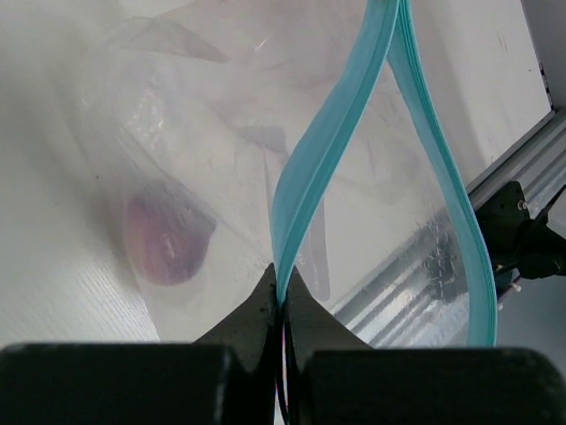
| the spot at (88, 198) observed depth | 33.1 centimetres |
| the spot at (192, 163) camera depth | 37.0 centimetres |
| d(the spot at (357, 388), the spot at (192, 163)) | 35.2 centimetres |
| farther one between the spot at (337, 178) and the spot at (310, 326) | the spot at (337, 178) |
